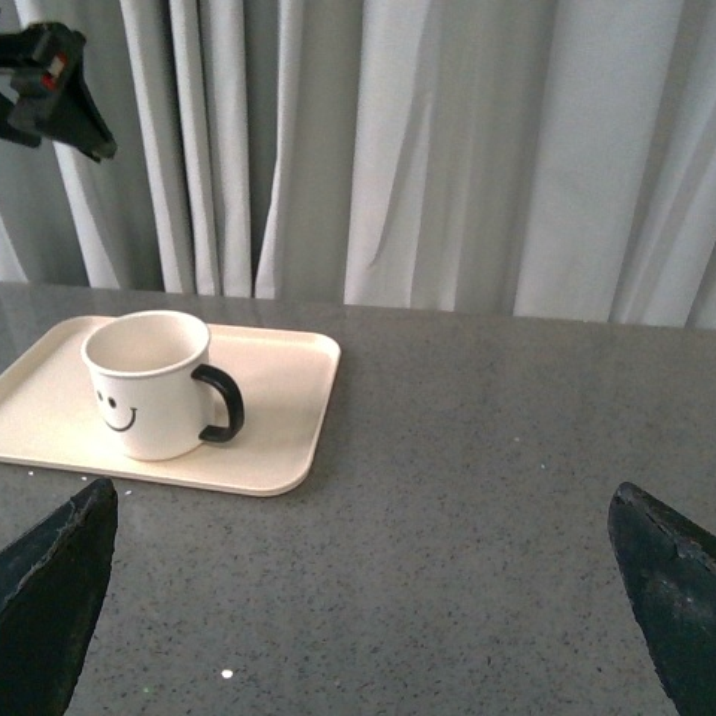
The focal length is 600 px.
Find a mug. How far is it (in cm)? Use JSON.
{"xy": [154, 379], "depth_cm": 41.9}
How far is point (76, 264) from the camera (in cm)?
76.1
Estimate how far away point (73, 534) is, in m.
0.082
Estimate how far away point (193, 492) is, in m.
0.436
